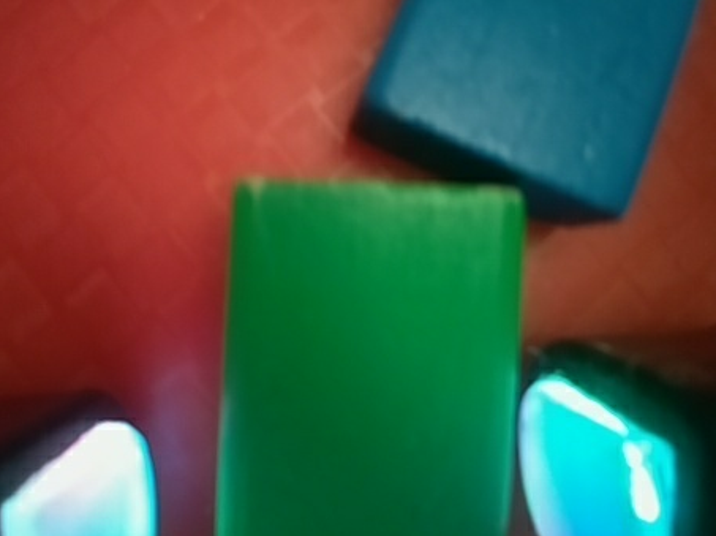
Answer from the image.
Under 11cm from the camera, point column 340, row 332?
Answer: yes
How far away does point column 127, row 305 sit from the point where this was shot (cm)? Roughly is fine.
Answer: around 8cm
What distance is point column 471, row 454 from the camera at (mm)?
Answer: around 67mm
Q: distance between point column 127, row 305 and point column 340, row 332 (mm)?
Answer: around 35mm
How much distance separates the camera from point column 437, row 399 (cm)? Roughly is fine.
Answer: around 7cm
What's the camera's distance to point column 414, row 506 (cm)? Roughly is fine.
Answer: around 7cm
